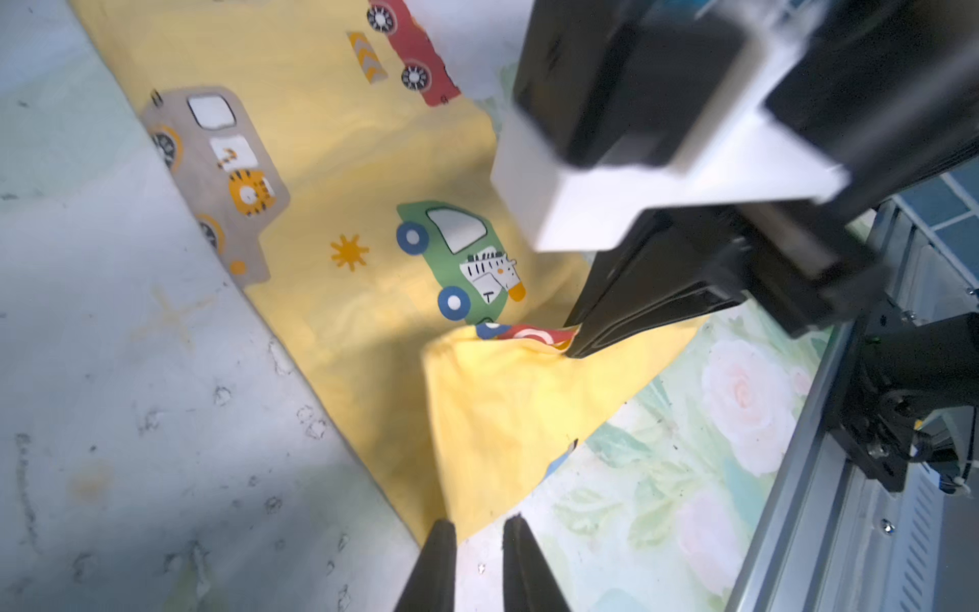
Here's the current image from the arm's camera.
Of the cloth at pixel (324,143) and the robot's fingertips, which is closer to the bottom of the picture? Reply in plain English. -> The robot's fingertips are closer to the bottom edge than the cloth at pixel (324,143).
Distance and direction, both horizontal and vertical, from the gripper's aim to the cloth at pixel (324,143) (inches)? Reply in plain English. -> Approximately 3.4 in left and 3.4 in up.
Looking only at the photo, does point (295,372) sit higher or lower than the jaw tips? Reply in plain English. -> Point (295,372) is higher in the photo.
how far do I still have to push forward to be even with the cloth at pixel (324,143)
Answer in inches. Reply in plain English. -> 5.9 in in the pointing direction.
